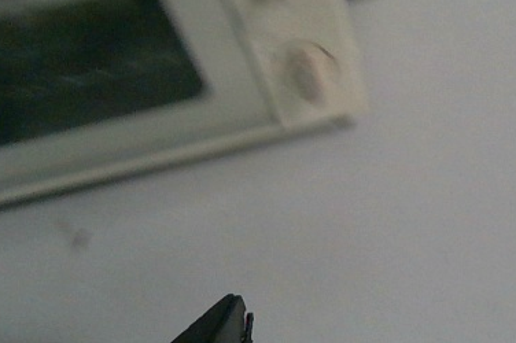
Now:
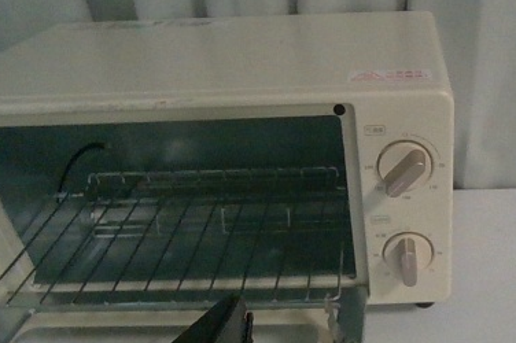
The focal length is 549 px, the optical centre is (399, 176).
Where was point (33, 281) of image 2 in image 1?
out of view
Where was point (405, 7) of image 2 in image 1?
out of view
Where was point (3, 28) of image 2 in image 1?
out of view
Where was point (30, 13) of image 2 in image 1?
out of view
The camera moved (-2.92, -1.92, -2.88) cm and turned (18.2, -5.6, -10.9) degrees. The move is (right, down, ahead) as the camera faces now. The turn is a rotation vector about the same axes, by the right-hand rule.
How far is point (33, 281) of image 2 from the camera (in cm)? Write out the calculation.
Same point in image 1: out of view, so can't triangulate
Depth by eye ≈ 43.1 cm
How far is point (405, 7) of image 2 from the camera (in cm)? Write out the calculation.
Same point in image 1: out of view, so can't triangulate
Depth by eye ≈ 50.7 cm
